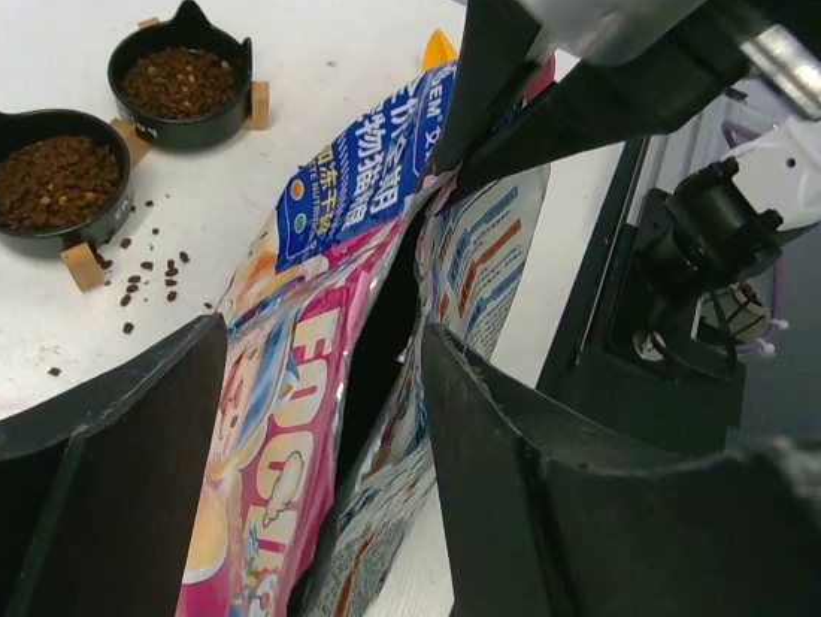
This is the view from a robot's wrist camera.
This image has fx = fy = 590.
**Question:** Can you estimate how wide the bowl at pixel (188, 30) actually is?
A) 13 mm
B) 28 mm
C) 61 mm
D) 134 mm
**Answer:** D

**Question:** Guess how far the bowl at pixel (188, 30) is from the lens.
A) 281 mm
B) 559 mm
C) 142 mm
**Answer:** B

